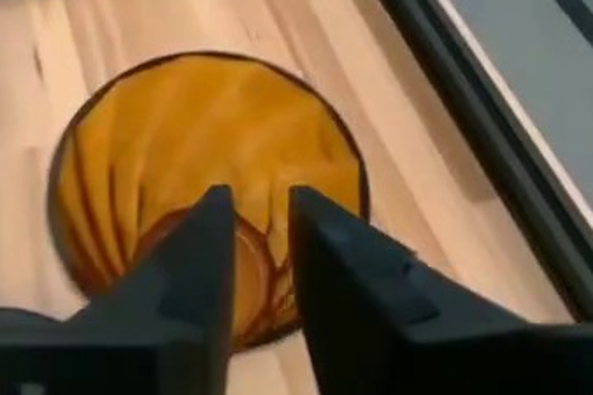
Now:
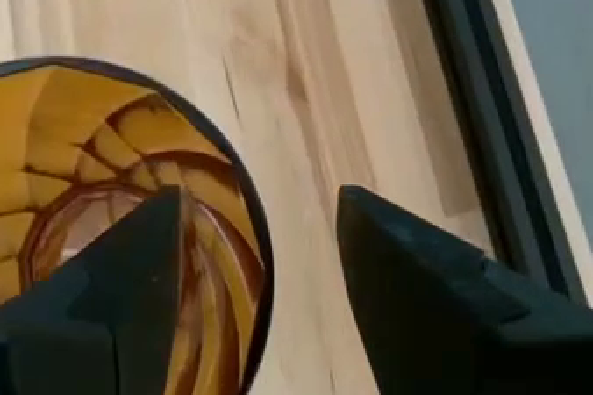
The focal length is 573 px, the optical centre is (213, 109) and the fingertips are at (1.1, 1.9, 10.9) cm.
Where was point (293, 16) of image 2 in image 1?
[313, 72]
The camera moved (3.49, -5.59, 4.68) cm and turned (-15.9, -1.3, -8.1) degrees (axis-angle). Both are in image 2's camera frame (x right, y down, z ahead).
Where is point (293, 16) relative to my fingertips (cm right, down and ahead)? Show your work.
Same point in image 1: (313, 72)
Lens distortion: small
With the camera's turn undone = (313, 72) rotated by (15.9, 1.3, 8.1) degrees = (349, -78)
Parallax in y = -78 - 16 = -94 px
Pixels from centre = -78 - 109 = -187 px
Depth = (focal length × move down - pixels from centre × move ahead) / parallax = (573 × (-5.59) - (-187) × 4.68) / (-94) = (-3203.07 - (-875.16)) / (-94) = -2327.91 / (-94) = 24.8 cm
Right of the camera = (x - centre x) × depth / focal length = (293 - 213) × 24.8 / 573 = 3.5 cm
Down from the camera = (y - centre y) × depth / focal length = (16 - 109) × 24.8 / 573 = -4.0 cm
From the fingertips = (right, down, depth) - fingertips = (3.5, -4.0, 24.8) - (1.1, 1.9, 10.9) = (2.4, -5.9, 13.9) cm
Between the fingers? no
